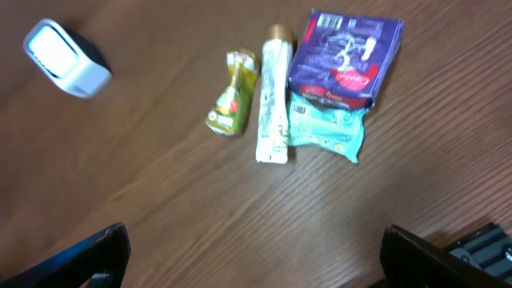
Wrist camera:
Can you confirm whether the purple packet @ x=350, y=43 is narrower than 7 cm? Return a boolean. False
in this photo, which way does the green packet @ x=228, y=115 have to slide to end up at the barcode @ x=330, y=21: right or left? right
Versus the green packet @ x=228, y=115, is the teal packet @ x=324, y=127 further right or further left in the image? right
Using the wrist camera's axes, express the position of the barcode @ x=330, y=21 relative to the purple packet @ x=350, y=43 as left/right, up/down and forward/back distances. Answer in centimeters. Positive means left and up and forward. (+2.0, +4.1, +2.5)
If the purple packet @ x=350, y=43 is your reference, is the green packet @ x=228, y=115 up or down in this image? down
